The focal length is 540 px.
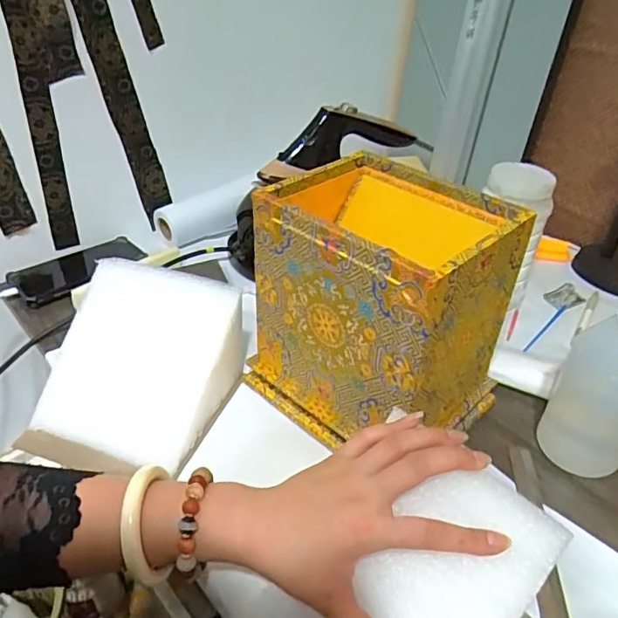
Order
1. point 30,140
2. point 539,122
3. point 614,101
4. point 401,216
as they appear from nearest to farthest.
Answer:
point 401,216, point 30,140, point 614,101, point 539,122

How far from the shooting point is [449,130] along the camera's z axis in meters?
0.943

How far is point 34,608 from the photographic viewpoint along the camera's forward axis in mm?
942

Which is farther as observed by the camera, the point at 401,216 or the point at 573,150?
the point at 573,150

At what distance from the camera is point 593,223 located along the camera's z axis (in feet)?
2.729

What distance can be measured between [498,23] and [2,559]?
0.902m

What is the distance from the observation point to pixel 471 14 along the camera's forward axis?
0.819 meters

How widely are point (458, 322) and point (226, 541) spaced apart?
0.229 metres

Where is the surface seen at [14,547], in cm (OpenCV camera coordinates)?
(-19.1, 15.5, 34.8)

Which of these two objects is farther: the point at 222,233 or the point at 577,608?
the point at 222,233

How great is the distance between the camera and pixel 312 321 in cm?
46.1

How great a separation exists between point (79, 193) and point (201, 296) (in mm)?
348

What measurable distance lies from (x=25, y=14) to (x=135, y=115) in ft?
0.549

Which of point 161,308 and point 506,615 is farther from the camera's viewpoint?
point 161,308

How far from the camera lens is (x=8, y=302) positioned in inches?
26.78

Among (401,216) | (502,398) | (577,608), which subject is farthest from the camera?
(502,398)

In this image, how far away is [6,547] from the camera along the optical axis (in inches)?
13.64

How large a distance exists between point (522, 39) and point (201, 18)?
1.609ft

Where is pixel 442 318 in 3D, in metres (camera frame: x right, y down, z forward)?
(0.095, 0.007, 0.382)

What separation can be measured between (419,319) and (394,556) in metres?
0.162

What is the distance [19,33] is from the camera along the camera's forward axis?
63.5cm

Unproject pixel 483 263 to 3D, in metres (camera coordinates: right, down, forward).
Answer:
(0.126, -0.033, 0.390)

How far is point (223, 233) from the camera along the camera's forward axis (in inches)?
32.36
